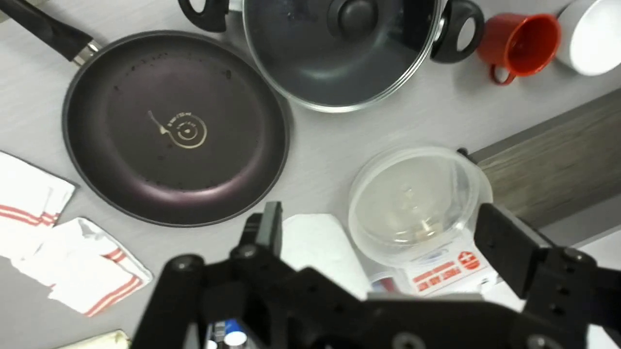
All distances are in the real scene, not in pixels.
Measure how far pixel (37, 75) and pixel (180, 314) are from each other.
557 mm.
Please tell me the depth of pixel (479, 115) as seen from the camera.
657 mm.
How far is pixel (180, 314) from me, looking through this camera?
86 mm.
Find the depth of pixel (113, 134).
539 mm.
